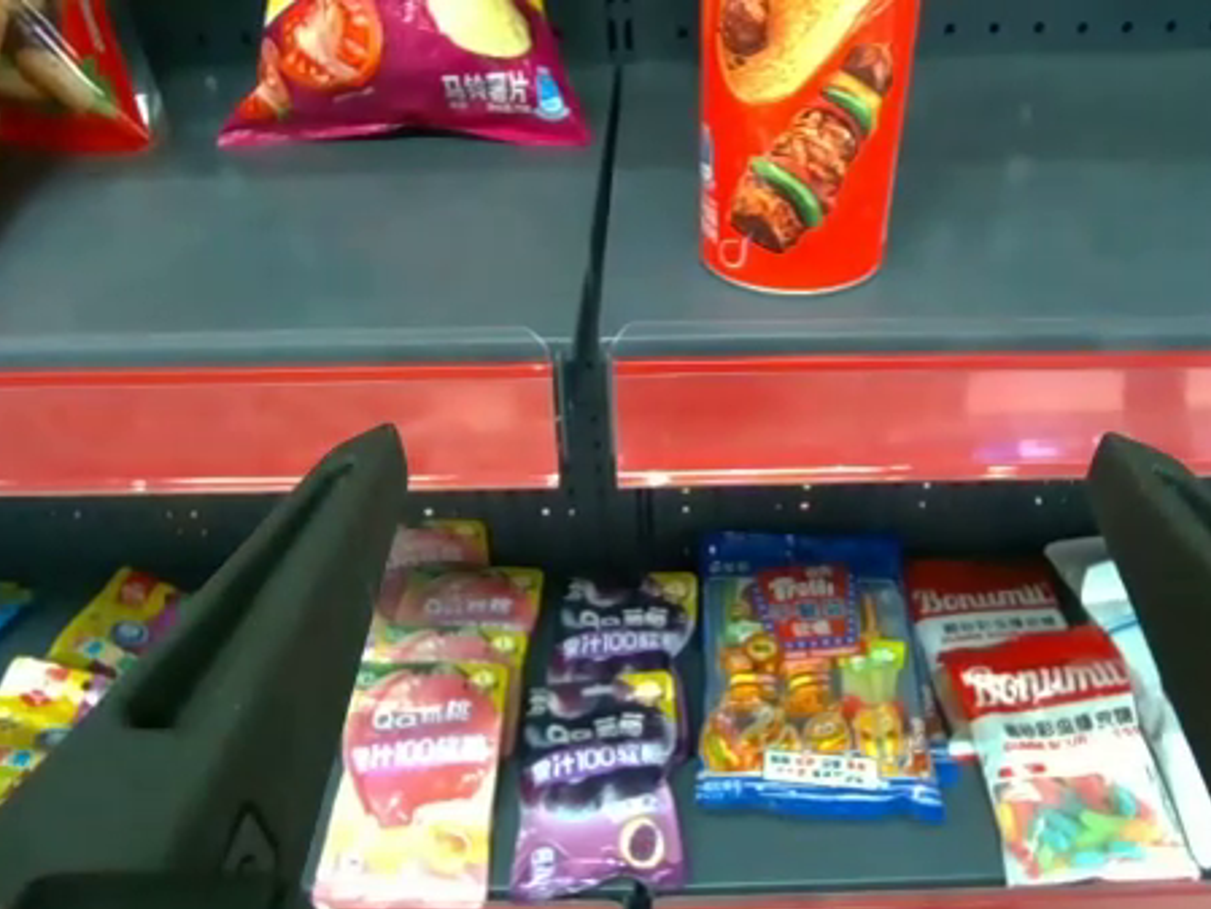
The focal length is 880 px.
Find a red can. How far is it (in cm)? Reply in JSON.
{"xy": [805, 57], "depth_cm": 24.3}
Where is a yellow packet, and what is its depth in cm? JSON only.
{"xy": [44, 699], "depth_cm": 64.9}
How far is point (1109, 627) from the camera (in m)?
0.65
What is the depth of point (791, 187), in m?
0.27
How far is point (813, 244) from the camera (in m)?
0.28
